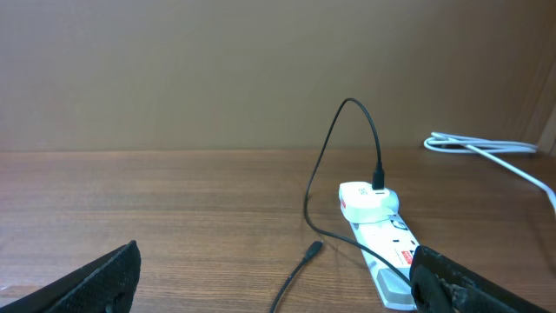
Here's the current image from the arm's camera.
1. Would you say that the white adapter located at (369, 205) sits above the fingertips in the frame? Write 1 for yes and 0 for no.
1
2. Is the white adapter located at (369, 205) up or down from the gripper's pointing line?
down
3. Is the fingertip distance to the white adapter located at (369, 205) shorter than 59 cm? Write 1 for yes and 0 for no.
1
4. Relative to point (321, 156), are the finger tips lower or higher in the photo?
lower
